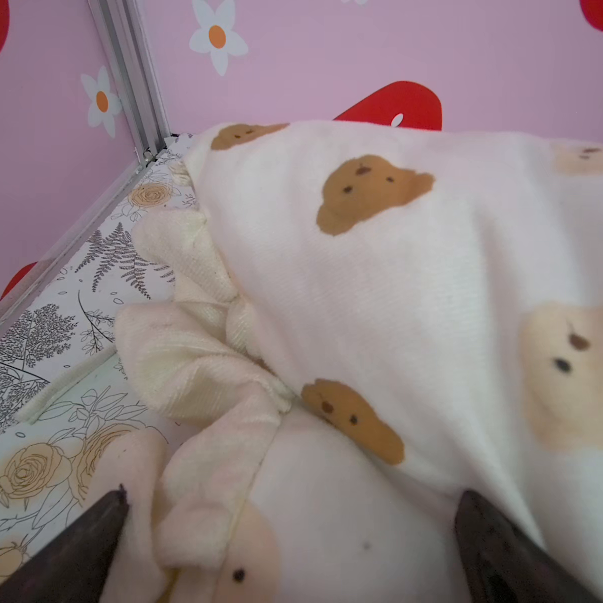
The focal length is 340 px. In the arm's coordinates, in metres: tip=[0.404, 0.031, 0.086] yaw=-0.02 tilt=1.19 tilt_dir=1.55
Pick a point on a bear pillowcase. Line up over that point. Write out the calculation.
Bear pillowcase: at (521, 304)
Going straight down, the gripper lands at: (299, 547)
Gap right in the picture ≈ 0.050 m
Gap up in the picture ≈ 0.024 m
Picture right, in the arm's axes = (cos(yaw), sin(yaw)) = (cos(-0.02), sin(-0.02)) = (1.000, -0.020)
Picture up, in the arm's axes = (-sin(yaw), cos(yaw)) = (0.020, 1.000)
Move = gap right × picture right + gap up × picture up = 0.050 × (1.000, -0.020) + 0.024 × (0.020, 1.000) = (0.050, 0.023) m
Target = tip + move = (0.404, 0.031) + (0.050, 0.023) = (0.454, 0.054) m
Length of the move = √(0.050² + 0.023²) = 0.055 m
Lined up already (within 0.02 m)? 0.055 ≥ 0.02, so no
